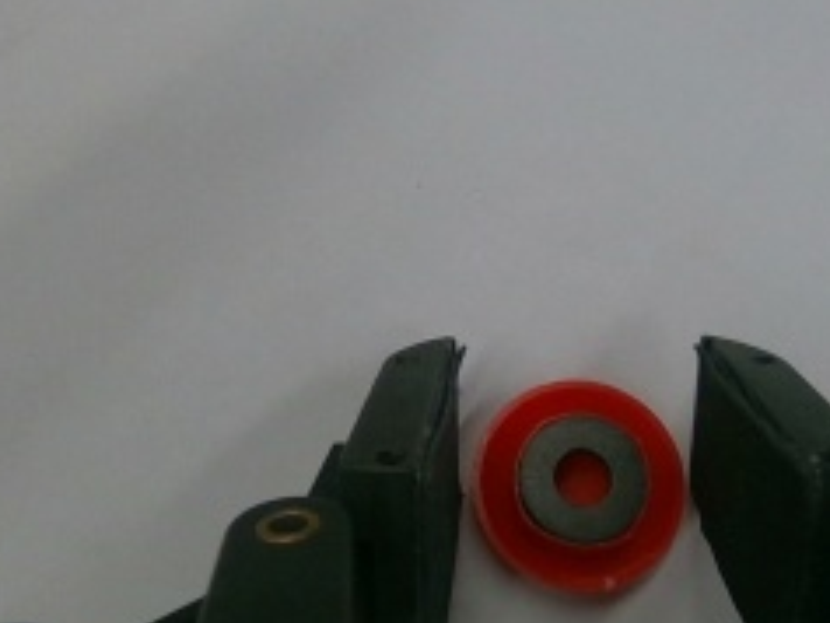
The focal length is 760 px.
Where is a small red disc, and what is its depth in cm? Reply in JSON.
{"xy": [579, 568], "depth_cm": 10.0}
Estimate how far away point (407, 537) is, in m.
0.071
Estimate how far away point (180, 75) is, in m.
0.133
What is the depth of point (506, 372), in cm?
11.6
